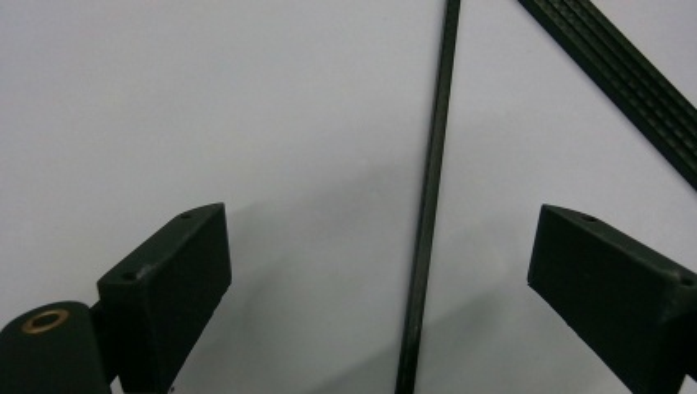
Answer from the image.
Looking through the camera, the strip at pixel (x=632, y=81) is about 14cm away.
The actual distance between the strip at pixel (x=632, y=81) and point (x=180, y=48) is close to 18cm.
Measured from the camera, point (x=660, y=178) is 13cm away.
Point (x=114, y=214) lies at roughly 12cm from the camera.
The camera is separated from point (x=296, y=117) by 13cm.
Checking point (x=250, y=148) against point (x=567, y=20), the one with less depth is point (x=250, y=148).
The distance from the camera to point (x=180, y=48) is 15cm.
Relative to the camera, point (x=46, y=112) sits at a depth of 13cm.
